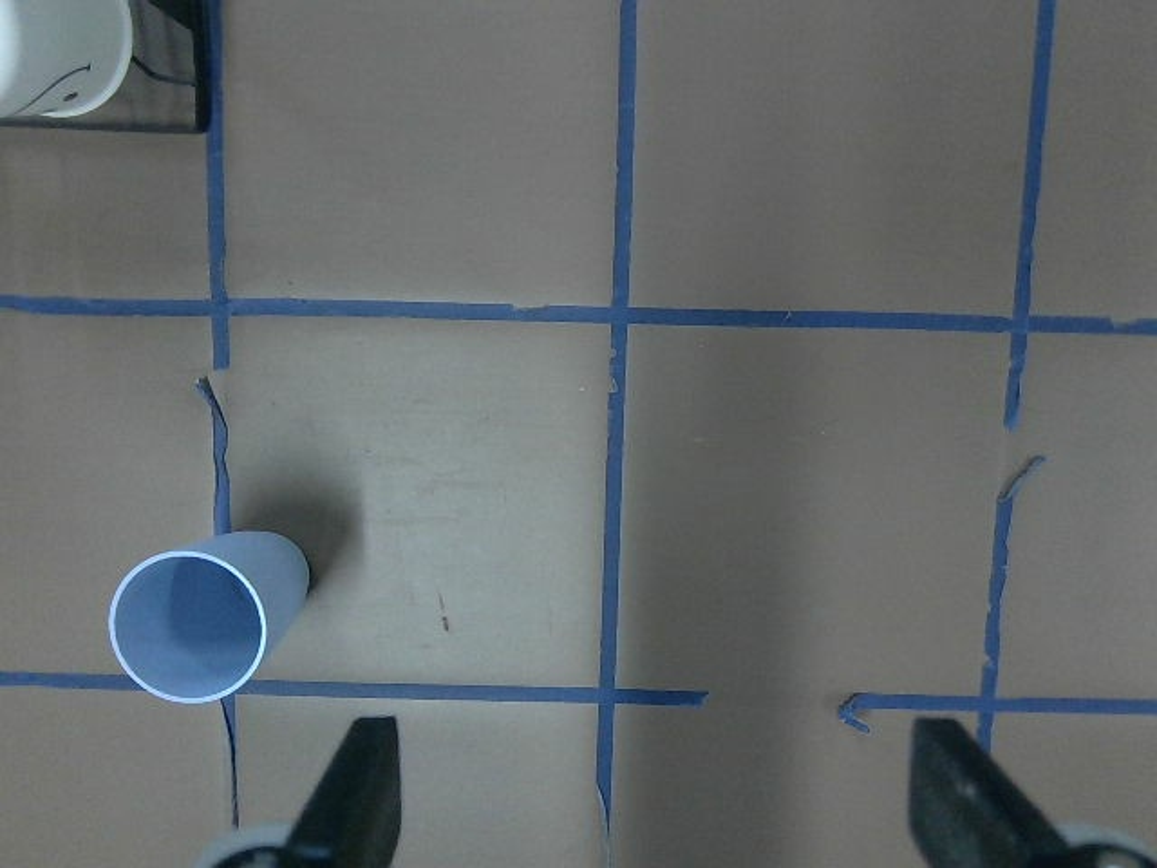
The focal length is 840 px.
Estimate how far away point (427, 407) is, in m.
0.51
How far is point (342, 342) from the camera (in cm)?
50.8
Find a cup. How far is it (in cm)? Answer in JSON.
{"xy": [199, 613], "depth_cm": 49.1}
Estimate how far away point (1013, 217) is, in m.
0.50
